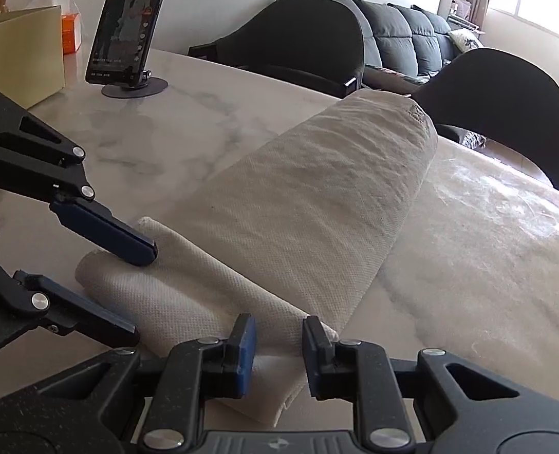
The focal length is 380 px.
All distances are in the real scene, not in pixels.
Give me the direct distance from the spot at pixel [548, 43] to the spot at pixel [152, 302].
about 503 centimetres

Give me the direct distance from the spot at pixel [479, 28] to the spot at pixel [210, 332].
about 479 centimetres

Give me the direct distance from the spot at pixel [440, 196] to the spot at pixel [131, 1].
about 40 centimetres

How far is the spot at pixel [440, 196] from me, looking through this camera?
about 32 centimetres

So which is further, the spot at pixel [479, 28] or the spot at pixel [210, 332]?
the spot at pixel [479, 28]

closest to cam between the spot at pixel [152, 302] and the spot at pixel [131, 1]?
the spot at pixel [152, 302]

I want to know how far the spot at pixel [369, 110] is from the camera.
about 33 centimetres

